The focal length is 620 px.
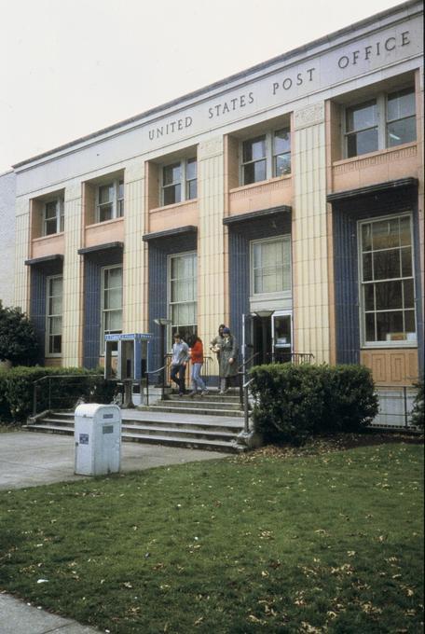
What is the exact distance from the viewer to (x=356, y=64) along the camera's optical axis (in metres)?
4.48

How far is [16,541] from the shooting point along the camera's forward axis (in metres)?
5.93

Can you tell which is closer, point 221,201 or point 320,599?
point 320,599

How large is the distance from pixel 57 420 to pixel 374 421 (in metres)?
8.33

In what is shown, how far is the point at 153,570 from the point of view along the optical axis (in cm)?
500

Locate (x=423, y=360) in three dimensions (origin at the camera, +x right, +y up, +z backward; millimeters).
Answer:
(411, -84, -1213)

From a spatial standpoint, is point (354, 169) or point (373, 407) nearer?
point (373, 407)

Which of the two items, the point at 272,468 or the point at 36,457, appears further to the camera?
the point at 36,457

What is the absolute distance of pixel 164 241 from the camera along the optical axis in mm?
21844

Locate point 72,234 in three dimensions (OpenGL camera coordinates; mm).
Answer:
(-5689, 3345, -25281)

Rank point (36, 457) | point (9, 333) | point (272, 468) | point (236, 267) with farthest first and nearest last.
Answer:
1. point (9, 333)
2. point (236, 267)
3. point (36, 457)
4. point (272, 468)

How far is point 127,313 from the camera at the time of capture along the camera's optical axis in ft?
74.5

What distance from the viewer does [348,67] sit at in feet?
16.6

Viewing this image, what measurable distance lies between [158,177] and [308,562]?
1948 cm

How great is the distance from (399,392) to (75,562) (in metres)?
6.20

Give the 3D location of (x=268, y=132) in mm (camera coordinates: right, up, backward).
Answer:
(1778, 5804, -19656)

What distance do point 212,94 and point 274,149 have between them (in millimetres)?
2850

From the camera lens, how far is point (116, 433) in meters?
9.76

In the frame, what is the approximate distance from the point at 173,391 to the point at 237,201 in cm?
631

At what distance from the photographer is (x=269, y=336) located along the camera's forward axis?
1928cm

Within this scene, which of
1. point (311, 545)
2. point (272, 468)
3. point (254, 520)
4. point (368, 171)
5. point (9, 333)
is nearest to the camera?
point (311, 545)

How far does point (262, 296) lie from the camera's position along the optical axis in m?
19.2

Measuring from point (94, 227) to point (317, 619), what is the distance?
22.0 m
